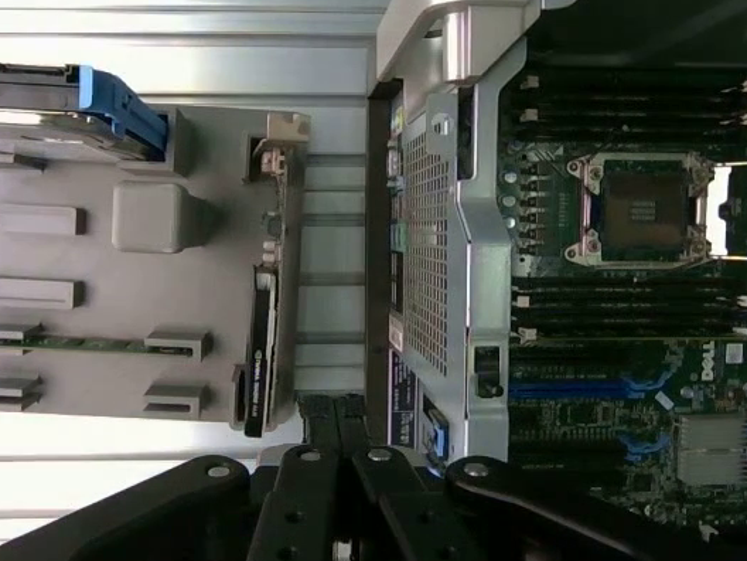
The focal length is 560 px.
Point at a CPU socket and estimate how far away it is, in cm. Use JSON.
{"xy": [641, 199], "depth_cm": 35.8}
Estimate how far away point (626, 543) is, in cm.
8.0
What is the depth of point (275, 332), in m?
0.29
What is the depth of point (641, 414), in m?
0.37
